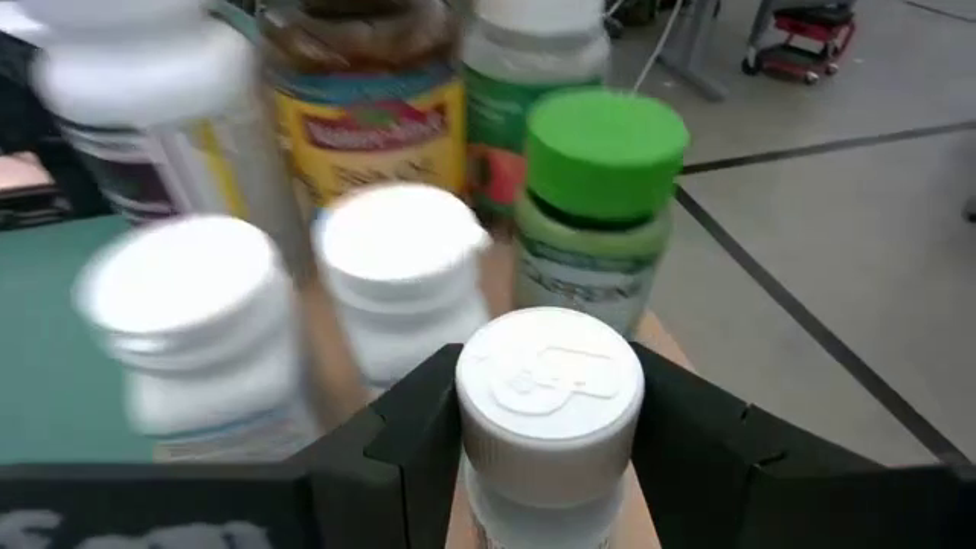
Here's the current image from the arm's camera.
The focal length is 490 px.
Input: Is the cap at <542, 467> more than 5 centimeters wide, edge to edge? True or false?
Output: false
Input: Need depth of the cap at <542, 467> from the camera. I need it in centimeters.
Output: 8.0 centimeters
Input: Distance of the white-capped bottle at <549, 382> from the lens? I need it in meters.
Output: 0.085 meters
